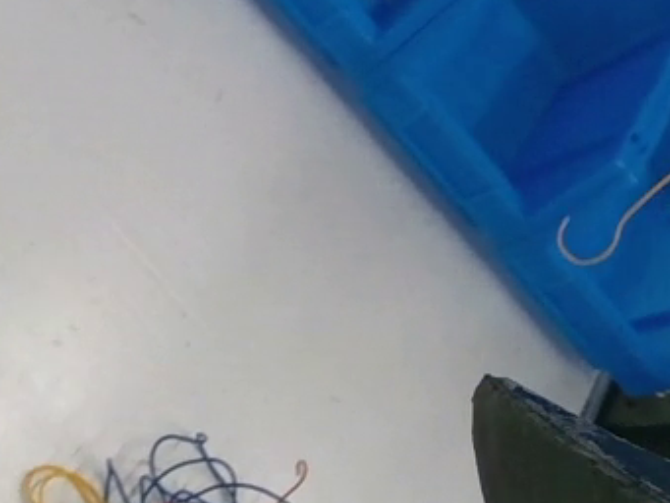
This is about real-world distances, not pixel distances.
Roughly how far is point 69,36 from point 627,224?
0.490 m

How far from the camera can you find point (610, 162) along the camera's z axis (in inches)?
22.17

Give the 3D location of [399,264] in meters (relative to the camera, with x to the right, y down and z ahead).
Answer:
(0.043, 0.008, 0.584)

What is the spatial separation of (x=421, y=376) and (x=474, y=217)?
118 millimetres

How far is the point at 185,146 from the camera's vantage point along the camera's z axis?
509mm

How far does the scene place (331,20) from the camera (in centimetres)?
55.0

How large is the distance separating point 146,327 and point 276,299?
0.089 m

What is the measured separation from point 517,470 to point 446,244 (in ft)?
1.611

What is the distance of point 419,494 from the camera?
53.9cm

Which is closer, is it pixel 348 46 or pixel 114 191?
pixel 114 191

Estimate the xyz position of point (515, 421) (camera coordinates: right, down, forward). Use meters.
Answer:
(0.027, 0.025, 0.129)

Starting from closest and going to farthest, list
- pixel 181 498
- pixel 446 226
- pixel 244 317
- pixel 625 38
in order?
pixel 181 498, pixel 244 317, pixel 446 226, pixel 625 38

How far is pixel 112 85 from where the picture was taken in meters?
0.491

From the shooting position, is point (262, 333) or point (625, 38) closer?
point (262, 333)

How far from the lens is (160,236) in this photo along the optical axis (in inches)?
18.99

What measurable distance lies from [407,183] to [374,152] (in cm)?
3.3

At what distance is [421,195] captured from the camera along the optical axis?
61.3cm

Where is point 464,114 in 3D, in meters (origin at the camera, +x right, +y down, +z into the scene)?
(0.096, -0.103, 0.661)

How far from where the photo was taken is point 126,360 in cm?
44.9

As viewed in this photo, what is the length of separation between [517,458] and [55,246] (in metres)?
0.362

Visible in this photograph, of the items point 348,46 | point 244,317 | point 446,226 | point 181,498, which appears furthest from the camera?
point 446,226

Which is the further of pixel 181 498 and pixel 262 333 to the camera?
pixel 262 333

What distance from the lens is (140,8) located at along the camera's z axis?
519mm
